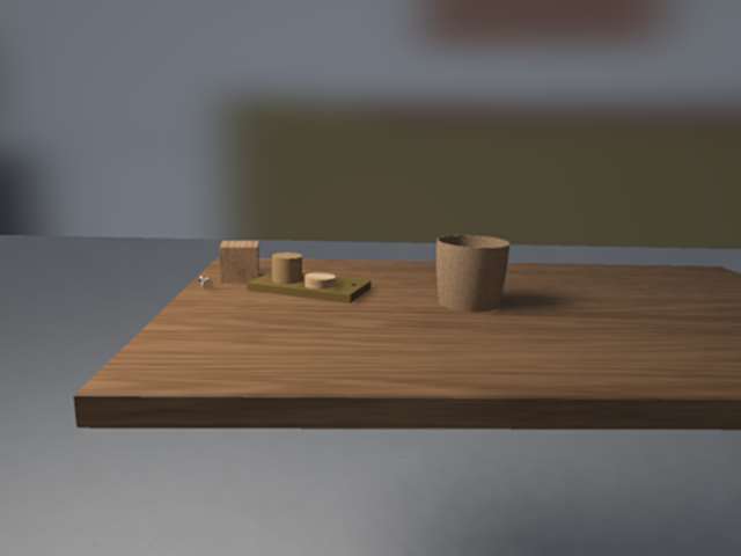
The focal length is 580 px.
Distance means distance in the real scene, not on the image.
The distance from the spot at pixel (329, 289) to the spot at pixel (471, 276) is 18 cm.
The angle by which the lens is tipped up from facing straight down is 76°.
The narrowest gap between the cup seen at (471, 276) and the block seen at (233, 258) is 24 cm.
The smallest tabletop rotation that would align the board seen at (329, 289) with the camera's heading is 71°.
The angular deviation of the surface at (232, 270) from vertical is 0°.
